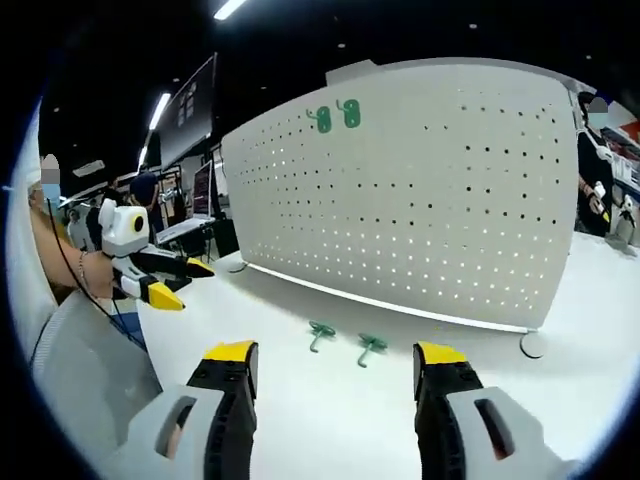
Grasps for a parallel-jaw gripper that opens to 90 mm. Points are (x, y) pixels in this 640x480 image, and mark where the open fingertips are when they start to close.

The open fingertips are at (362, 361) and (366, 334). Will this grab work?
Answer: Yes

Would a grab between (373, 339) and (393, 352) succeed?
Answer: No

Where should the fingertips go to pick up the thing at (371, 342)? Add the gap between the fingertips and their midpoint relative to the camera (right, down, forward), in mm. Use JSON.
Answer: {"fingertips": [[357, 347], [394, 347]], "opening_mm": 52, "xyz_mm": [60, 139, 261]}

